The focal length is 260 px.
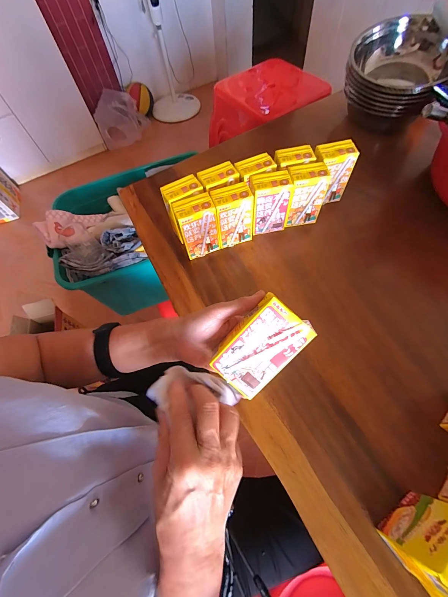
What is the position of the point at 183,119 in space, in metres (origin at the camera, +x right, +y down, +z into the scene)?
(-0.320, -1.429, 2.045)

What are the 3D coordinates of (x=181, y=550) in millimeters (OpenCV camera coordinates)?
(-34, 202, 205)

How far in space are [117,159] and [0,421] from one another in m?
2.223

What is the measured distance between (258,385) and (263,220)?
307mm

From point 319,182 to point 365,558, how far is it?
1.643 ft

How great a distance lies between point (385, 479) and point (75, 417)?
36.6 centimetres

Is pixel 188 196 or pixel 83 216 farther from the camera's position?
pixel 83 216

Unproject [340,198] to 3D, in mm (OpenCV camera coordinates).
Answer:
(240, -205, 527)

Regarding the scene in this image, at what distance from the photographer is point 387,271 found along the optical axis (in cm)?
45.8

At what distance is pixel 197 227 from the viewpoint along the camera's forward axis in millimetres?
426

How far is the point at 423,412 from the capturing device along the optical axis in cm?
34.9

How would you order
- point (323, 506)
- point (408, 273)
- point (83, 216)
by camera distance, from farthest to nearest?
point (83, 216) > point (408, 273) > point (323, 506)

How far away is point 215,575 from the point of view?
0.216 meters

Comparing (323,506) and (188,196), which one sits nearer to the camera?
(323,506)

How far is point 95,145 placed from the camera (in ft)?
6.071

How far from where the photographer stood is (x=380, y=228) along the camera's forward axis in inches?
19.96

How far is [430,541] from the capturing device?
0.755 feet

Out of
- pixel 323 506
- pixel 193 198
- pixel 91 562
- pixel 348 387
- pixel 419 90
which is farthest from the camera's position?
pixel 419 90

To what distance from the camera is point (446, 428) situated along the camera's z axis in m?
0.331

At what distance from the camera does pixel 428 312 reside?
16.38 inches

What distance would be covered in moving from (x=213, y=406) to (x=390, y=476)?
0.259 metres

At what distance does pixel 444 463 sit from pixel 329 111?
80.3 cm

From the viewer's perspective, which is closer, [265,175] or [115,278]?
[265,175]
